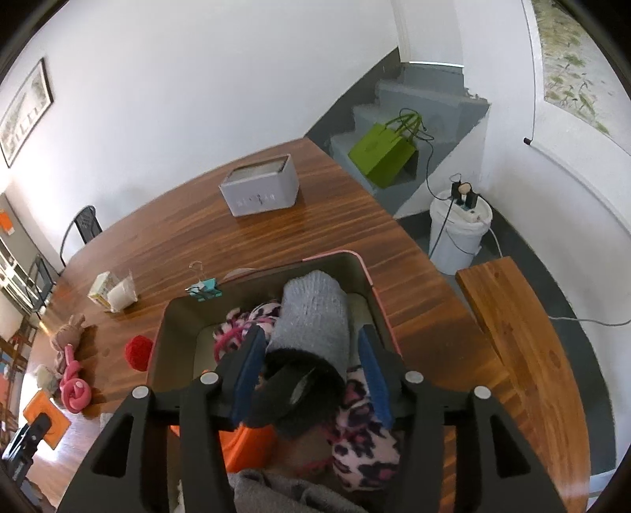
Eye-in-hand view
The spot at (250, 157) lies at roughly 58 centimetres from the camera.
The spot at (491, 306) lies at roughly 47 centimetres from the camera.
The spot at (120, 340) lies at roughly 25 centimetres from the camera.
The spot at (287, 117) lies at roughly 149 centimetres from the camera.
